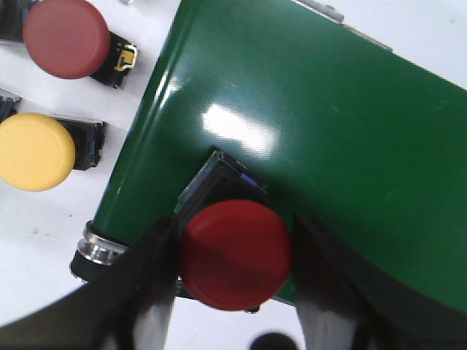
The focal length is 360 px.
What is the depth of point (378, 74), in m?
0.19
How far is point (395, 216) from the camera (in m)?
0.21
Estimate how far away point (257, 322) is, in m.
0.28
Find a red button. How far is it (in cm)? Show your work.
Location: (236, 246)
Edges: (179, 255), (291, 255)
Size in pixels = 291 - 179 = 112 px
Real size: about 3.8 cm
Distance from the camera = focal length * real size / size in pixels = 360 * 3.8 / 112 = 12.2 cm
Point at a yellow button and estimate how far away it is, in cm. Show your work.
Location: (38, 153)
Edges: (37, 114), (37, 190)
Size in pixels = 190 - 114 = 76 px
Real size: about 3.7 cm
Distance from the camera = focal length * real size / size in pixels = 360 * 3.7 / 76 = 17.5 cm
